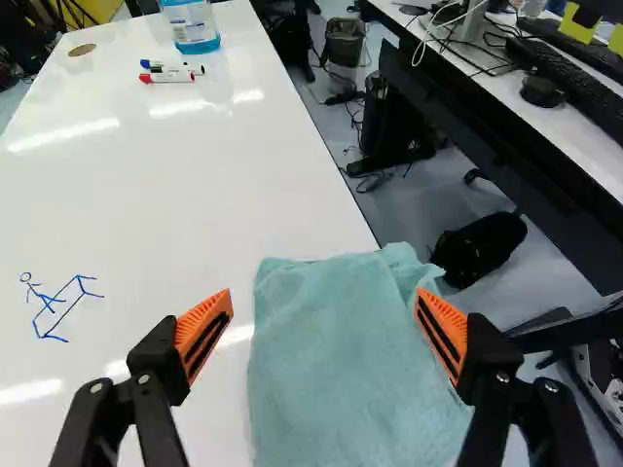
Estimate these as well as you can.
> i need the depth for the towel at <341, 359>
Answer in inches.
Maybe 7 inches.
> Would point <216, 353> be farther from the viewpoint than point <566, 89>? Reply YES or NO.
NO.
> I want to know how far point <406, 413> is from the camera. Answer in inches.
7 inches.
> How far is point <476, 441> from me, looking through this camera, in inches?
Somewhere near 3 inches.
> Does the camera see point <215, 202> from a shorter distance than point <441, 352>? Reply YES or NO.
NO.
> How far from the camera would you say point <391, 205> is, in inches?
Its depth is about 52 inches.
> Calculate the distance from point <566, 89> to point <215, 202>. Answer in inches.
It's about 27 inches.
